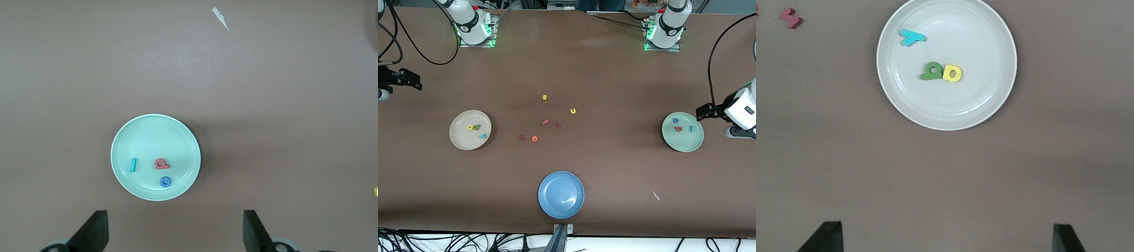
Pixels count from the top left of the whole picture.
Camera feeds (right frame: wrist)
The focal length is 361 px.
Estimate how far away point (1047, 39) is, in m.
0.521
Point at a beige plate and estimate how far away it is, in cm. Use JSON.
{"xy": [955, 26], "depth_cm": 51.7}
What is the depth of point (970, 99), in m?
0.544
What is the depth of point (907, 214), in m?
0.598
